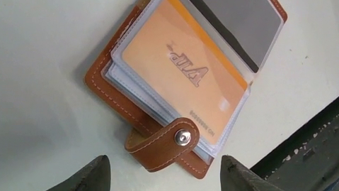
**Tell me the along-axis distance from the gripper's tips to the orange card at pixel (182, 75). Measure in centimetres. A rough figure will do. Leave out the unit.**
6

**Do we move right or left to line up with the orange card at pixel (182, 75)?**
right

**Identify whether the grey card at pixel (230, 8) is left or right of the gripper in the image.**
right

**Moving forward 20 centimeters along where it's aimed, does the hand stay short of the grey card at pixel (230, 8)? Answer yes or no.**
no

